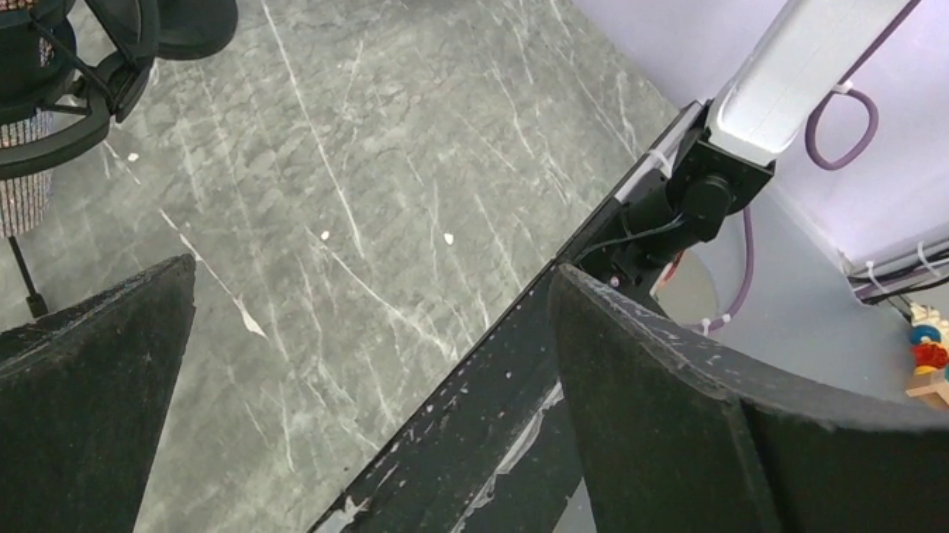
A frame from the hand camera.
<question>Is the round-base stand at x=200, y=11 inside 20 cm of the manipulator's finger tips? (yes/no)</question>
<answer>No.</answer>
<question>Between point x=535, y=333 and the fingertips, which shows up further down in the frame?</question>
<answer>Point x=535, y=333.</answer>
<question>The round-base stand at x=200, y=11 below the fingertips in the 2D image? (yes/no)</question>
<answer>No.</answer>
